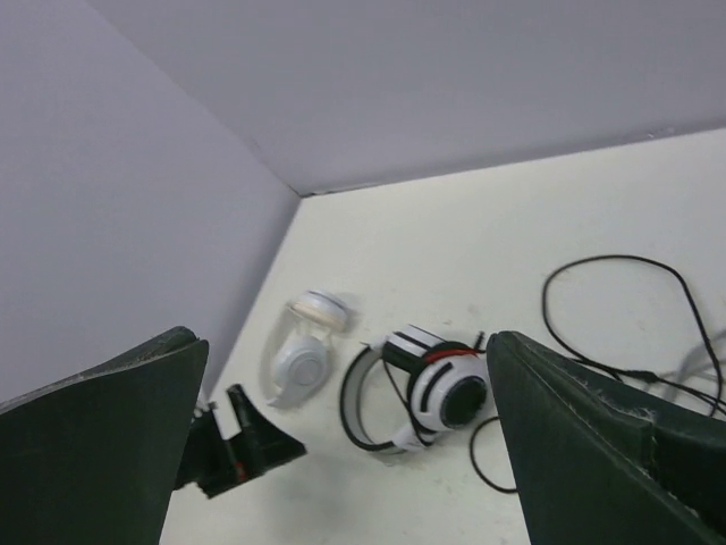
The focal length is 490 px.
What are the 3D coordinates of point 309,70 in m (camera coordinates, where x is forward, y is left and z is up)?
(0.765, 0.084, 0.314)

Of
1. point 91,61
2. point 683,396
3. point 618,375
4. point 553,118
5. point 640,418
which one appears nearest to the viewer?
point 640,418

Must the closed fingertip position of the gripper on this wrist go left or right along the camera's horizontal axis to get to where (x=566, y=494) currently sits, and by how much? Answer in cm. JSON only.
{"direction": "right", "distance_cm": 4.4}

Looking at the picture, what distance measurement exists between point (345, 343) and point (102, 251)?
16.83 inches

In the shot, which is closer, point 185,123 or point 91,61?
point 91,61

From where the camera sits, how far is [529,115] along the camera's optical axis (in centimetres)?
69.7

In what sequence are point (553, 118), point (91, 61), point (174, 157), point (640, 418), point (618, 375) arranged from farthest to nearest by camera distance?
point (174, 157) → point (91, 61) → point (553, 118) → point (618, 375) → point (640, 418)

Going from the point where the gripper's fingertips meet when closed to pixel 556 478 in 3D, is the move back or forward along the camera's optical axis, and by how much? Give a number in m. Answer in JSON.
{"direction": "back", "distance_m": 0.053}

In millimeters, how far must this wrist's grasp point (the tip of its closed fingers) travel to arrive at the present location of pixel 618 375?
471

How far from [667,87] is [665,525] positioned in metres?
0.67

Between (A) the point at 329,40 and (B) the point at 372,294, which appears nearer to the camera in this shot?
(A) the point at 329,40

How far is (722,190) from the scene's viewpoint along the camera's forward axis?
0.56 metres

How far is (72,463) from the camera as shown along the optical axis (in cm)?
7.6

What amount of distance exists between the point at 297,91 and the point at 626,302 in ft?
1.92

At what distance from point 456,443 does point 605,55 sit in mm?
490

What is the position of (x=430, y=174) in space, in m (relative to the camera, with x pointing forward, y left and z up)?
(0.887, -0.120, 0.176)

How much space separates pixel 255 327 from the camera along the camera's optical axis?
941mm

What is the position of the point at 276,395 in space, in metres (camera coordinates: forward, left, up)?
(0.741, 0.131, -0.185)

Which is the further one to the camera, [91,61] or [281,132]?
[281,132]

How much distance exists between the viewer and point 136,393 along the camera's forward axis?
0.10 m

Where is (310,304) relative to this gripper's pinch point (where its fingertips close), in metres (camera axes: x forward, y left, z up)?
(0.613, 0.076, -0.032)

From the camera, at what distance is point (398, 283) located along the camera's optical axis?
783 mm

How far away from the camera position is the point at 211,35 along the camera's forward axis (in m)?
0.77

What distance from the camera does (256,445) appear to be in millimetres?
534

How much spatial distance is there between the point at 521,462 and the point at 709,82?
2.085ft

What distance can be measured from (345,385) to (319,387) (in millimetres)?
87

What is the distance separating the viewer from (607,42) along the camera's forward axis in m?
0.56
